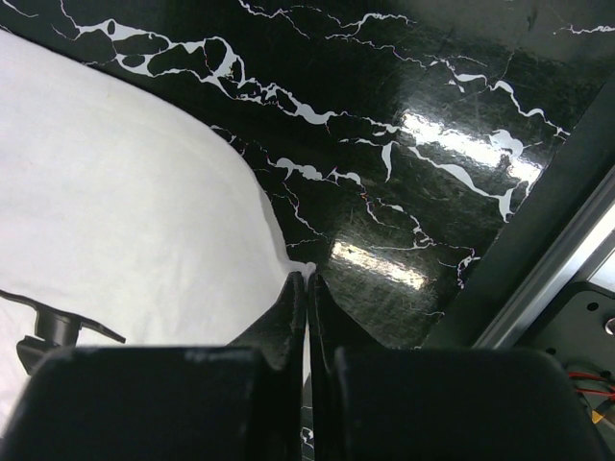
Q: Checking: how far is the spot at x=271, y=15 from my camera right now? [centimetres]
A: around 19.6 centimetres
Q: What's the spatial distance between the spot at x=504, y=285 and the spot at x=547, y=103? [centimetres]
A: around 11.5 centimetres
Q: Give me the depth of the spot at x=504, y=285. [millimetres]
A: around 246 millimetres
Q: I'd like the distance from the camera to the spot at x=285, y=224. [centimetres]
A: around 24.5 centimetres
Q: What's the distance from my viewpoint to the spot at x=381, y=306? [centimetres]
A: around 26.1 centimetres
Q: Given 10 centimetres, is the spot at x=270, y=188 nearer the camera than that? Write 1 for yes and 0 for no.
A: 0
